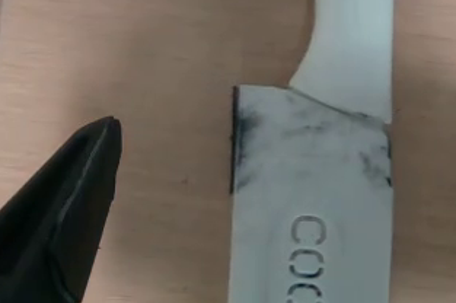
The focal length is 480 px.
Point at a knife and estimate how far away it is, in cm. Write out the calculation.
Position in the image: (311, 140)
Edges: (233, 136), (389, 142)
Span in the image = √((389 - 233)² + (142 - 136)²) = 156 px
True span ≈ 4.3 cm
Depth = focal length × true span / span in the image = 480 × 4.3 / 156 = 13.2 cm
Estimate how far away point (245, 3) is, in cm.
16.3
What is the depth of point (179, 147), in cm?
15.4
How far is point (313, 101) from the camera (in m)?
0.134
